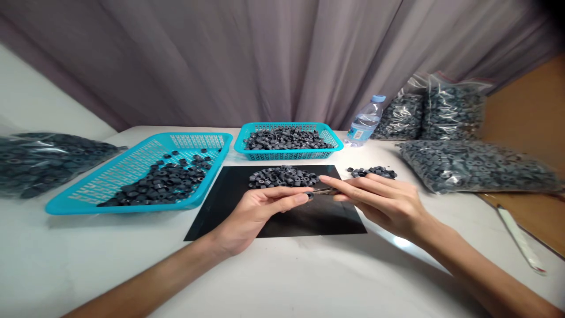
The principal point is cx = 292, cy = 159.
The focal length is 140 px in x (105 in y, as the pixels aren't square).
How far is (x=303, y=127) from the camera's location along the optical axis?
0.488 metres

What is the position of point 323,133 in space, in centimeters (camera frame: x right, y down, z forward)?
(10.4, -11.3, 46.5)

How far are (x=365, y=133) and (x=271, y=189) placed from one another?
0.372m

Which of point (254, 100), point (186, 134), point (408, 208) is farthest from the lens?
point (254, 100)

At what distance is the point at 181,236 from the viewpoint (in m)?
0.225

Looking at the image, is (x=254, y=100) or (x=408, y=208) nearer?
(x=408, y=208)

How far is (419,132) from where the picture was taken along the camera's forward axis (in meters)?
0.477

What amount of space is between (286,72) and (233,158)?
1.137 feet

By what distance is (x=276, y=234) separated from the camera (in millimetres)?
239

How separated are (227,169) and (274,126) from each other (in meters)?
0.246

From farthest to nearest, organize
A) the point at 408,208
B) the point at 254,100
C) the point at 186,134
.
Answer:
the point at 254,100
the point at 186,134
the point at 408,208

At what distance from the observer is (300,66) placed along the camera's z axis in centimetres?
39.3

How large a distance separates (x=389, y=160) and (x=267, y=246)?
0.426m

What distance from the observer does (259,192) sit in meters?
0.203

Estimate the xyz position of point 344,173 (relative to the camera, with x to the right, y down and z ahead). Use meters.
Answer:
(0.133, 0.049, 0.359)

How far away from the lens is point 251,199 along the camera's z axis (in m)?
0.197

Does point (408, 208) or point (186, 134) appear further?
point (186, 134)

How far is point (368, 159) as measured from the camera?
0.416m

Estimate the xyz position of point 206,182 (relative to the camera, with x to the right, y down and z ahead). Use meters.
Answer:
(-0.153, 0.053, 0.249)

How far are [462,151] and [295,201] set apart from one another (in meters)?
0.420

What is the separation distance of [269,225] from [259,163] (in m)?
0.190

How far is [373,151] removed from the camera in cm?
45.6
